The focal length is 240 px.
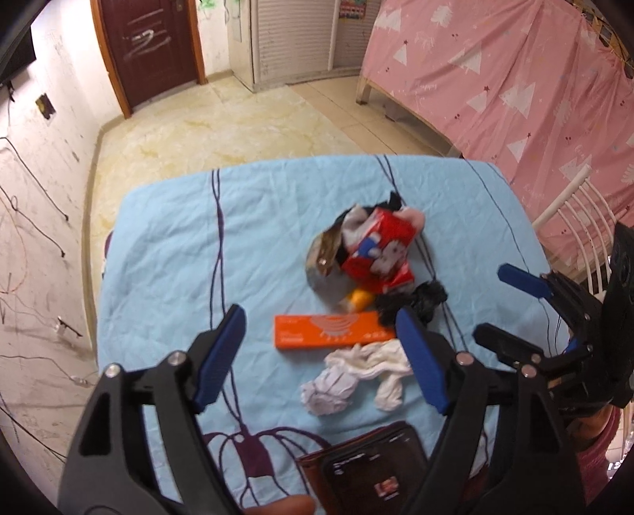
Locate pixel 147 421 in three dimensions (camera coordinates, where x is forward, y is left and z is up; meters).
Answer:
(0.131, 0.150, -0.148)

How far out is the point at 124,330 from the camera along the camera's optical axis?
16.5 cm

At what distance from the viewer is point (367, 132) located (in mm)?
1519

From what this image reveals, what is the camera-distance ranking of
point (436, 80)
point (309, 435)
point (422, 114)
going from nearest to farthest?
point (309, 435) < point (436, 80) < point (422, 114)

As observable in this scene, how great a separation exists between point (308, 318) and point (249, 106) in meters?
1.887

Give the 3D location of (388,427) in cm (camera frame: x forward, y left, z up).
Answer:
(14.5, -5.1, -13.5)

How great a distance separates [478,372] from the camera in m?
0.062

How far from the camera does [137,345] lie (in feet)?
0.530

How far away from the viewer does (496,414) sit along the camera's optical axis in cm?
15.3

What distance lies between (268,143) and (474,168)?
1314 mm

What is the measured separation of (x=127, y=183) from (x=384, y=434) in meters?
1.751

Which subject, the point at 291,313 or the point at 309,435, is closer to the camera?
the point at 309,435

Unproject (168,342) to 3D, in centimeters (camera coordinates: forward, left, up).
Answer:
(16.9, 13.1, -7.9)

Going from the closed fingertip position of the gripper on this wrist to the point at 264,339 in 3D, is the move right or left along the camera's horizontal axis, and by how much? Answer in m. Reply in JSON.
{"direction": "left", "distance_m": 0.045}

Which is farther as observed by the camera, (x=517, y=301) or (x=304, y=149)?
(x=304, y=149)

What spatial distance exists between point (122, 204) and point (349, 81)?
233.9cm

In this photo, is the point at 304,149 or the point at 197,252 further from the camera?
the point at 304,149

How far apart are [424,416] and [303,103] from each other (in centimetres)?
195.5

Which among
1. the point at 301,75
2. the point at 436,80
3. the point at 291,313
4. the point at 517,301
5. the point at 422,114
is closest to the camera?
the point at 291,313

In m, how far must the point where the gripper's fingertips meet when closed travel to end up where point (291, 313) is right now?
0.072

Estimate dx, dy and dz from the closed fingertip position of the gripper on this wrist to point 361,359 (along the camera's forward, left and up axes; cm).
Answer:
(3.3, -2.9, -4.5)

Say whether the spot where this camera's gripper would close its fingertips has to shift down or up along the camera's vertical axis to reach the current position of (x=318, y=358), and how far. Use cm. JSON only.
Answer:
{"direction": "down", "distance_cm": 5.1}

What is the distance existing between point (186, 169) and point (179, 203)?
1278 millimetres

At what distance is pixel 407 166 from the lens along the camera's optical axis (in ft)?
0.967

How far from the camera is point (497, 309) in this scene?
0.213 meters

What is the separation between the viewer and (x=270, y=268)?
8.39 inches

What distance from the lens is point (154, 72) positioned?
137.5 centimetres
